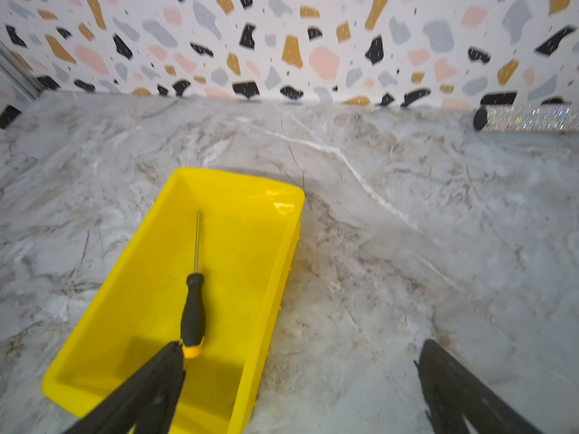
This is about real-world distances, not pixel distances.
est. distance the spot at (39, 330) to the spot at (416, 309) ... 18 inches
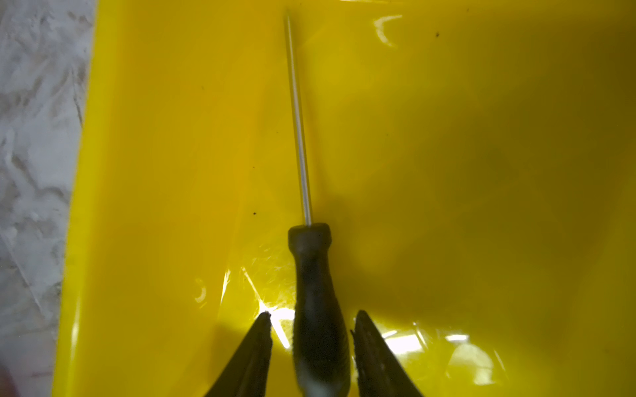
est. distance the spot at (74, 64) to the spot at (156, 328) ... 8 inches
